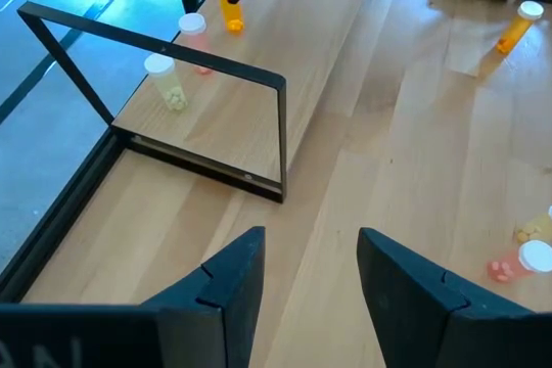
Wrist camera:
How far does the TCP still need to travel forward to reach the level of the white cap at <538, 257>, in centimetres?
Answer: roughly 15 centimetres
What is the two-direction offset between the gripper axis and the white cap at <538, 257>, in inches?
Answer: right: 8 inches, then down: 4 inches
